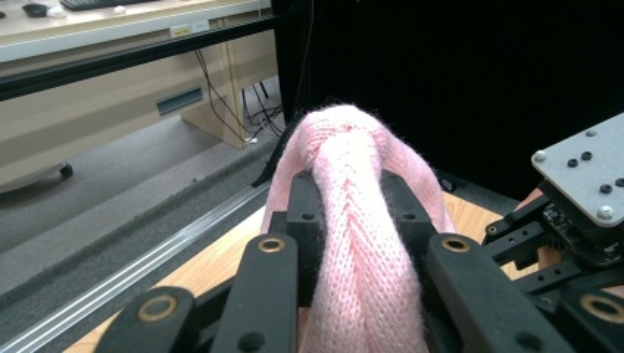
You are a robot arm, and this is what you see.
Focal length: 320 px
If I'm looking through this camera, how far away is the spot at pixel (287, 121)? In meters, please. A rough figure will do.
Depth: 1.59m.
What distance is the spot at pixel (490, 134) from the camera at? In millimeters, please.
Somewhere near 1167mm.
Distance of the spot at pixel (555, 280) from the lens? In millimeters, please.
Looks like 194mm.
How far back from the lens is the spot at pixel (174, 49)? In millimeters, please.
Approximately 918mm.
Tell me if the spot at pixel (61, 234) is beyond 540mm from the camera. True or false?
True
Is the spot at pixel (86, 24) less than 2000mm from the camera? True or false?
True
